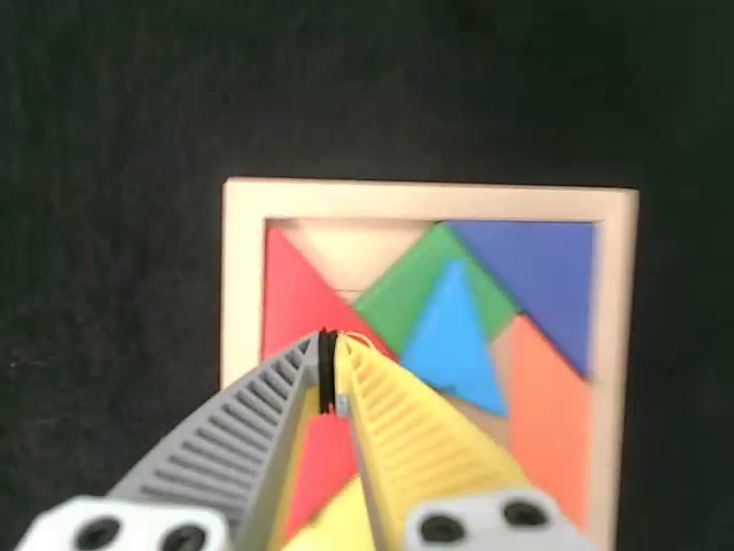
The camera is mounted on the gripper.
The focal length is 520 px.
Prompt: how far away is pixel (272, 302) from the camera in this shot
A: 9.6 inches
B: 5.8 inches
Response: B

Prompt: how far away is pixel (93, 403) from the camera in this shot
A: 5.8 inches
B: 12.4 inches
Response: A

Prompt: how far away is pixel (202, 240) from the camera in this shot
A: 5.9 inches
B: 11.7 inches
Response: A

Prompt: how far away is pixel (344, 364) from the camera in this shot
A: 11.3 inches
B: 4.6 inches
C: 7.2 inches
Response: B

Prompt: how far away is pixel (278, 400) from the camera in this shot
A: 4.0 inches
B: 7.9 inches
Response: A

